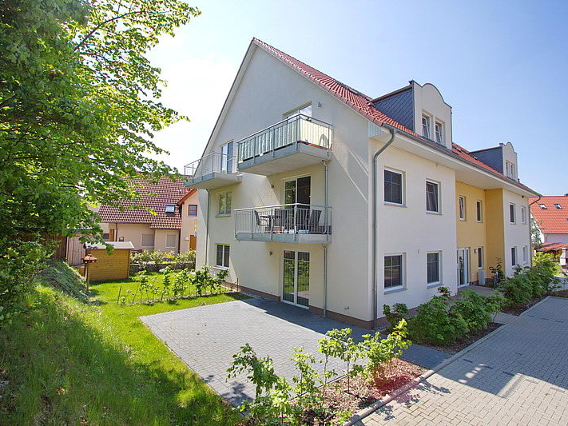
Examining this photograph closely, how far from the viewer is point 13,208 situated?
4185 mm

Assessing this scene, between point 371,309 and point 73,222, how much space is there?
297 inches

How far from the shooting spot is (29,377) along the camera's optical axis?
3578mm

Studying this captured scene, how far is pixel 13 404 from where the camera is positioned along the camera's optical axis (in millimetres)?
3088

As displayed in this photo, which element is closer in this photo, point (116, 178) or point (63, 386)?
point (63, 386)

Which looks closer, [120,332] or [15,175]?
[15,175]

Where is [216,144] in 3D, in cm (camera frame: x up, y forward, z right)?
(392, 1694, -382)

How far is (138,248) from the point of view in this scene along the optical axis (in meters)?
24.8

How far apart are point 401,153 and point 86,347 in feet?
33.0

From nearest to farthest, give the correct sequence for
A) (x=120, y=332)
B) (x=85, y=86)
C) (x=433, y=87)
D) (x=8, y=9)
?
(x=8, y=9) < (x=85, y=86) < (x=120, y=332) < (x=433, y=87)

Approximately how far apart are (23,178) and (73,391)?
2.76 metres

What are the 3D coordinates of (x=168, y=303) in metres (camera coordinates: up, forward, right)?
(-3.58, 11.93, -4.54)

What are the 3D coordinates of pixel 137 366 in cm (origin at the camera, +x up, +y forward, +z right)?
(-302, 594, -286)

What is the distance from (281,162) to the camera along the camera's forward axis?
412 inches

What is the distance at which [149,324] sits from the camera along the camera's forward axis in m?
9.11

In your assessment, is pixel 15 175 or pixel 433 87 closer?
pixel 15 175

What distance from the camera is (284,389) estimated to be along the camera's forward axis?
4.00m

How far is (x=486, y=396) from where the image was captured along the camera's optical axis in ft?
15.9

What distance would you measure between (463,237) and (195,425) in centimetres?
1548

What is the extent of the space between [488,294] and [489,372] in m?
9.48

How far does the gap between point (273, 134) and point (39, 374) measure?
8763mm

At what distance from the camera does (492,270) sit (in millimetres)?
16210

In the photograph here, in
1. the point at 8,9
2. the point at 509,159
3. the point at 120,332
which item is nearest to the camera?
the point at 8,9
